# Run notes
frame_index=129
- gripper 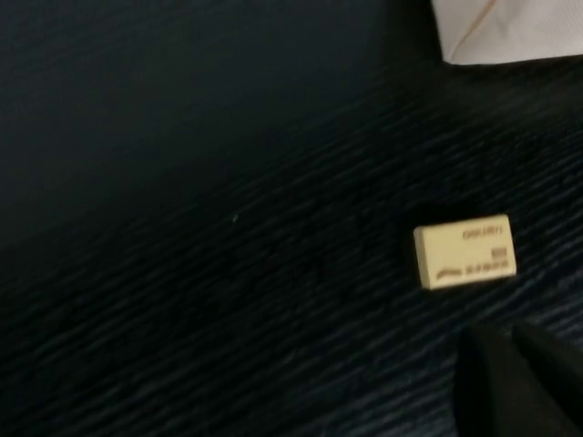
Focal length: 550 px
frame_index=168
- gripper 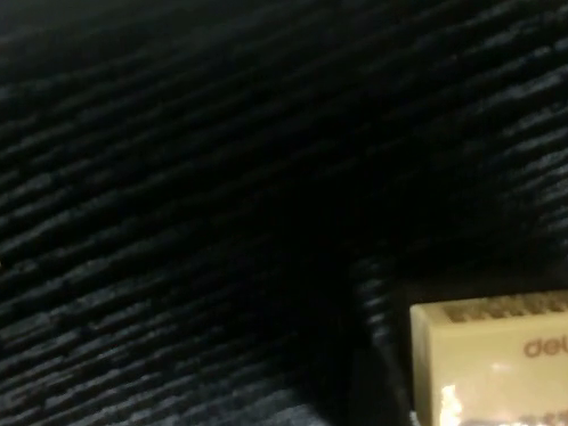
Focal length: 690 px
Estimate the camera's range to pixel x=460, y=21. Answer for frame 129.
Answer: Pixel x=460, y=21 sits about 19.7 centimetres away.
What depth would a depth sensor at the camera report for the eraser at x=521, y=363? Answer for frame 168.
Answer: The depth is 10.8 centimetres.
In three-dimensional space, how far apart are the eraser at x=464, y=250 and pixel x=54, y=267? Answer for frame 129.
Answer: It comes to 15.1 centimetres.
